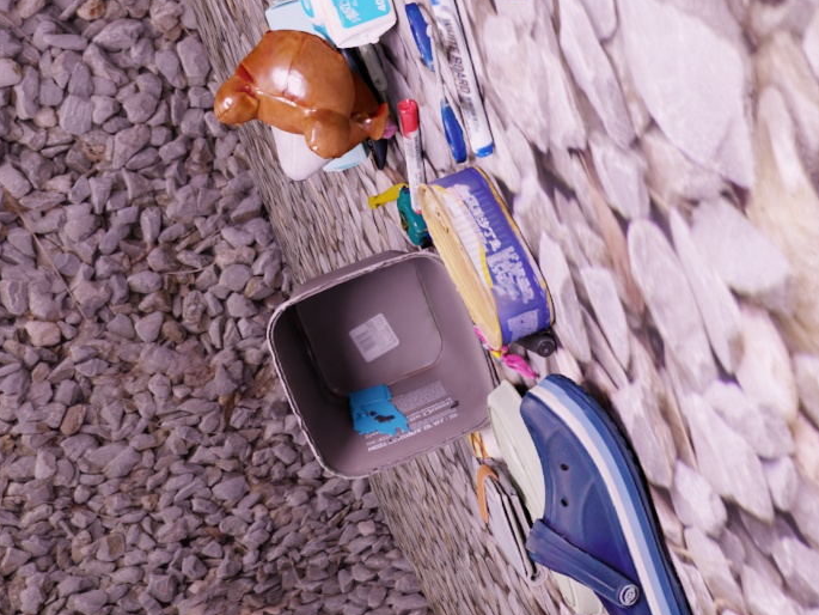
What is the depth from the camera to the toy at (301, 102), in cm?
97.1
